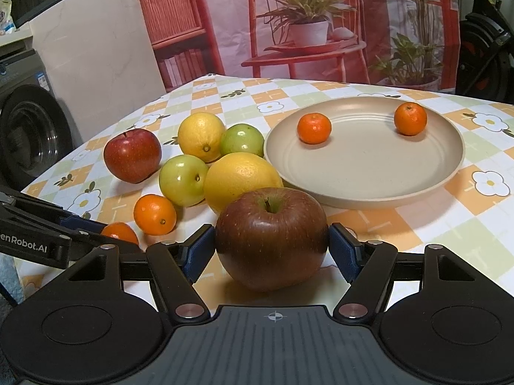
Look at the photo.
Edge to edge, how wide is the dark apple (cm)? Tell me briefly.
5.5 centimetres
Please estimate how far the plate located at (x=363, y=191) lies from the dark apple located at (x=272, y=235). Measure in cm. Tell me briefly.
approx 13.1 centimetres
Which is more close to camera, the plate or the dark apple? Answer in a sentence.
That would be the dark apple.
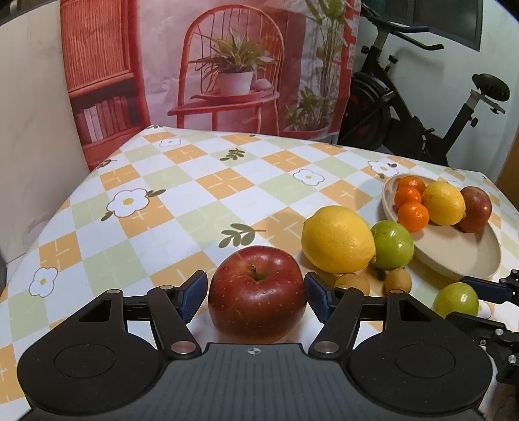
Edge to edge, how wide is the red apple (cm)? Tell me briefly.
5.3 centimetres
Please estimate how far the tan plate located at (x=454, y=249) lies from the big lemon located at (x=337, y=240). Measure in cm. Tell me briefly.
approx 19.1 centimetres
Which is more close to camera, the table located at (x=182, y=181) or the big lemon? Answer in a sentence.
That would be the big lemon.
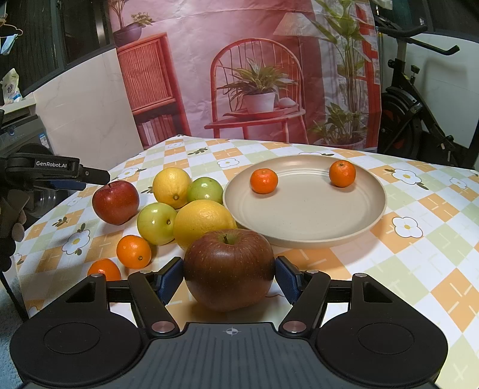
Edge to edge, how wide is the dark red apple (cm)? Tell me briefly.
5.5 centimetres
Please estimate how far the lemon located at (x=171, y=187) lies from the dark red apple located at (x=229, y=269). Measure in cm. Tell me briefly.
approx 18.4 centimetres
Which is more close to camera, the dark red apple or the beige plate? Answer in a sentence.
That would be the dark red apple.
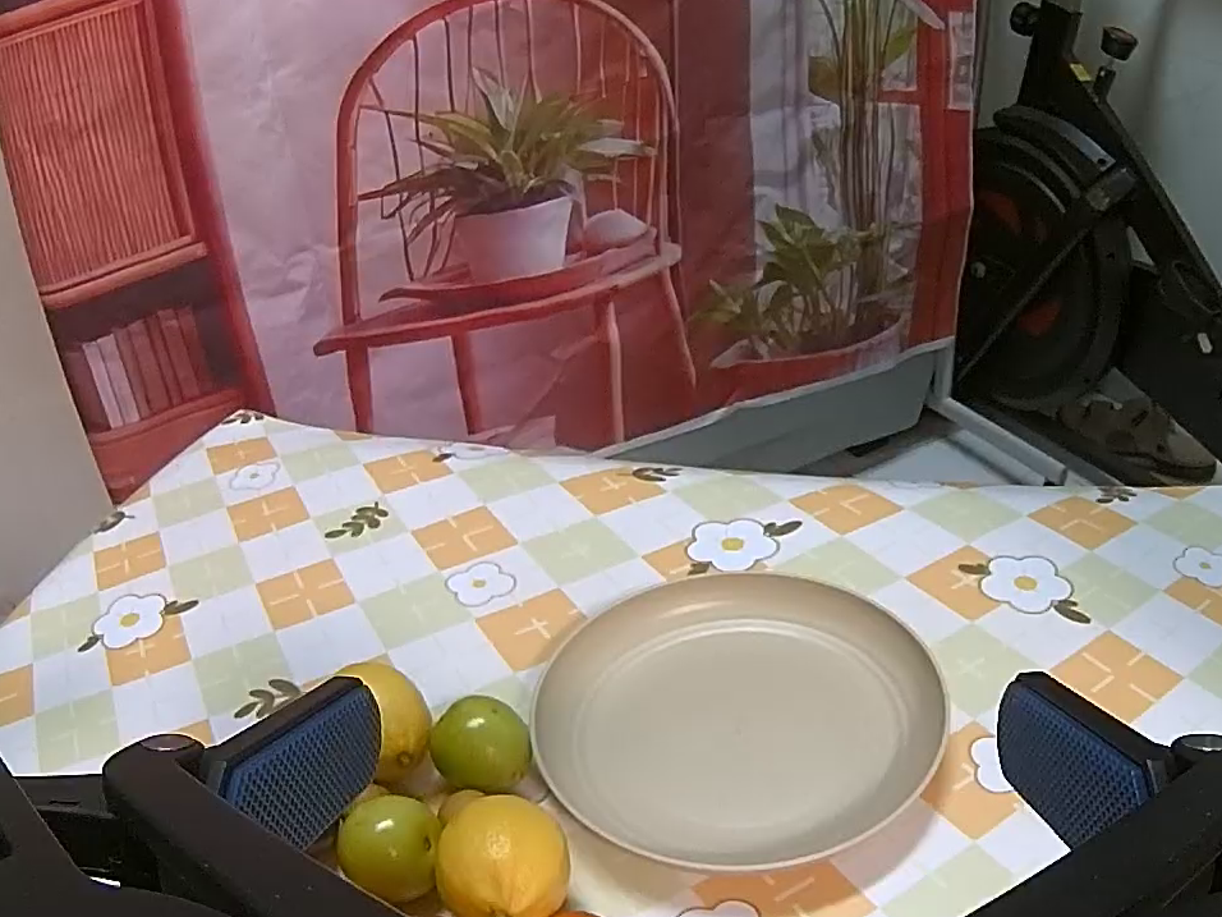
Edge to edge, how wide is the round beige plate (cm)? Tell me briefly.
19.7 centimetres
